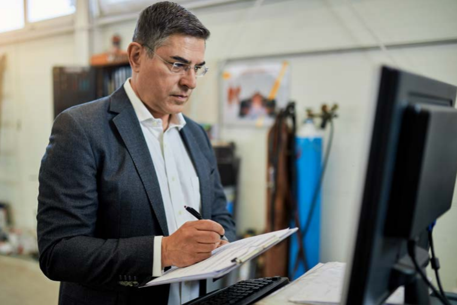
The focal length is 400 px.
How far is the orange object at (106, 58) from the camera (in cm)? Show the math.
Edge pixels: (89, 61), (127, 56)
Real size ~ 35.1 cm
Size in the image = sqrt((127 - 89)**2 + (61 - 56)**2) = 38 px
Distance = focal length * real size / size in the image = 400 * 35.1 / 38 = 369.5 cm
